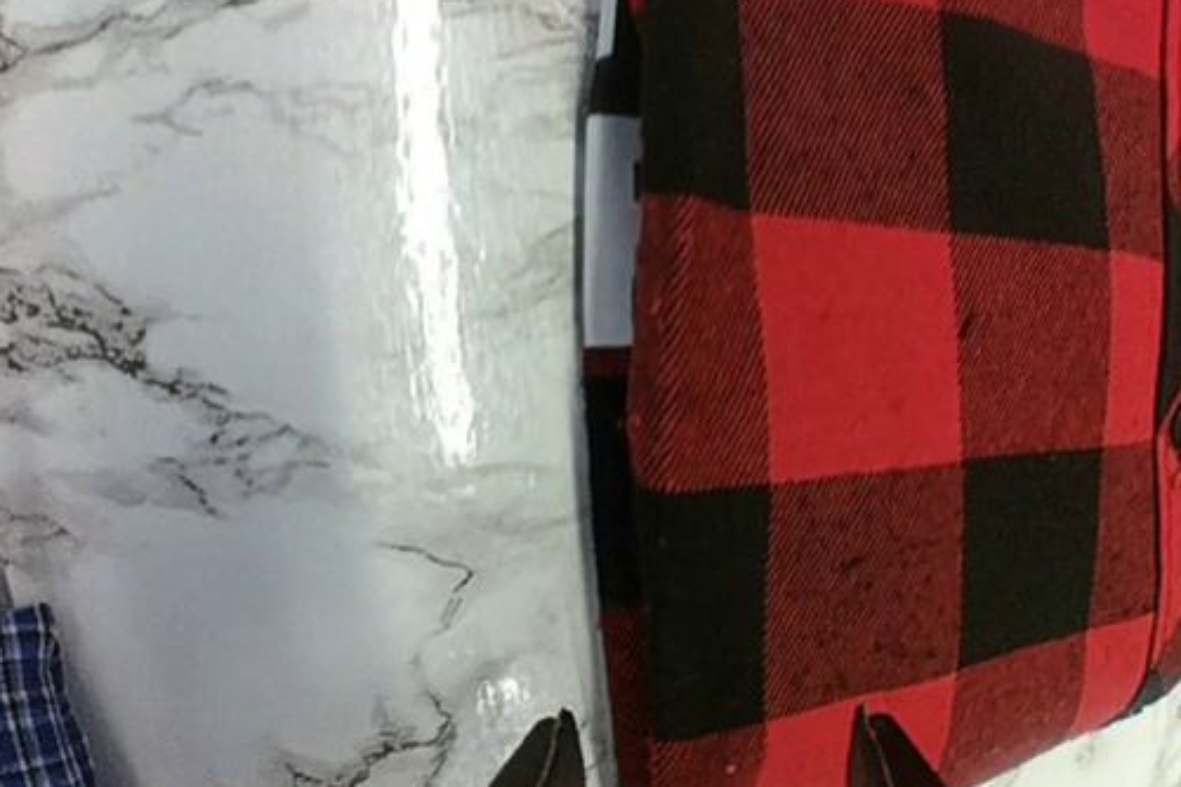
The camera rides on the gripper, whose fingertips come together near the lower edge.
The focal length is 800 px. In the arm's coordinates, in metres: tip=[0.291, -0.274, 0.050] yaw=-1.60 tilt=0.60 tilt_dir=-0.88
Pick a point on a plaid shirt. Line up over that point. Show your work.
Plaid shirt: at (972, 420)
Where the gripper would land: (660, 700)
Error right in the image: about 0.059 m
Error up in the image: about 0.037 m
Image right, in the arm's axes = (cos(yaw), sin(yaw)) = (cos(-1.60), sin(-1.60)) = (-0.029, -1.000)
Image up, in the arm's axes = (-sin(yaw), cos(yaw)) = (1.000, -0.029)
Move = error right * image right + error up * image up = 0.059 * (-0.029, -1.000) + 0.037 * (1.000, -0.029) = (0.035, -0.060) m
Target = tip + move = (0.291, -0.274) + (0.035, -0.060) = (0.326, -0.334) m
Distance to move = sqrt(0.035^2 + (-0.060)^2) = 0.069 m
Lined up before the move (within 0.02 m)? 0.069 >= 0.02, so no
